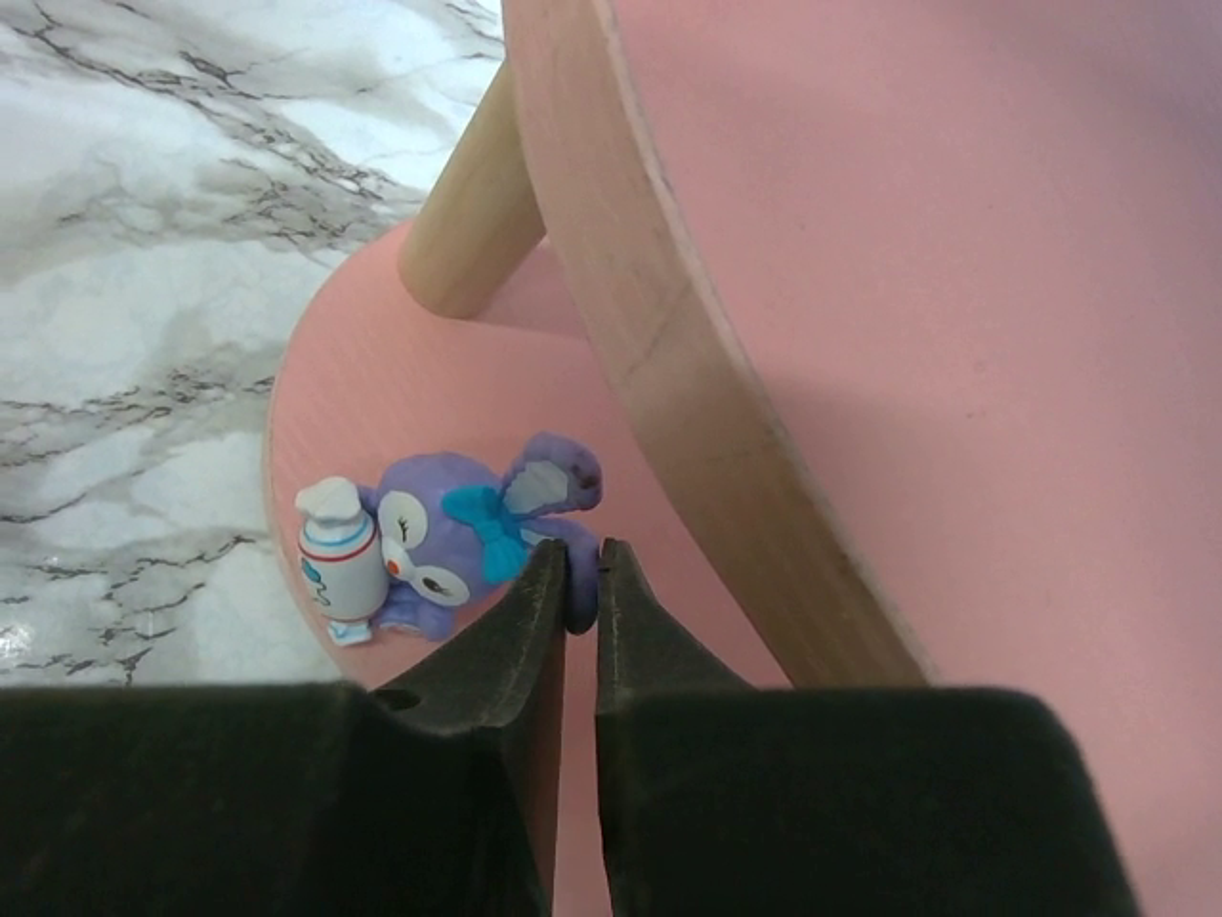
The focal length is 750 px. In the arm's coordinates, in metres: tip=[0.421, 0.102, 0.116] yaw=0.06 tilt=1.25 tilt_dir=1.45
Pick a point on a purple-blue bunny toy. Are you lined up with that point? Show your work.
Purple-blue bunny toy: at (442, 526)
Spot straight below the gripper: (444, 619)
Offset right in the image ≈ -0.023 m
Offset up in the image ≈ 0.009 m
Image right, in the arm's axes = (cos(yaw), sin(yaw)) = (cos(0.06), sin(0.06)) = (0.998, 0.060)
Image up, in the arm's axes = (-sin(yaw), cos(yaw)) = (-0.060, 0.998)
Move = offset right × image right + offset up × image up = -0.023 × (0.998, 0.060) + 0.009 × (-0.060, 0.998) = (-0.023, 0.008) m
Goal = tip + move = (0.421, 0.102) + (-0.023, 0.008) = (0.398, 0.110) m
Length of the move = √((-0.023)² + 0.008²) = 0.024 m
Lined up (within 0.02 m)? 0.024 ≥ 0.02, so no
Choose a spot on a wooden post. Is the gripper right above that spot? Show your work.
Wooden post: at (468, 218)
Spot straight below the gripper: (444, 619)
Offset right in the image ≈ -0.022 m (measured parallel to the ground, though from here the point appears right of the landing spot)
Offset up in the image ≈ 0.088 m
Image right, in the arm's axes = (cos(yaw), sin(yaw)) = (cos(0.06), sin(0.06)) = (0.998, 0.060)
Image up, in the arm's axes = (-sin(yaw), cos(yaw)) = (-0.060, 0.998)
Move = offset right × image right + offset up × image up = -0.022 × (0.998, 0.060) + 0.088 × (-0.060, 0.998) = (-0.027, 0.087) m
Goal = tip + move = (0.421, 0.102) + (-0.027, 0.087) = (0.394, 0.189) m
Length of the move = √((-0.027)² + 0.087²) = 0.091 m
Lined up (within 0.02 m)? 0.091 ≥ 0.02, so no
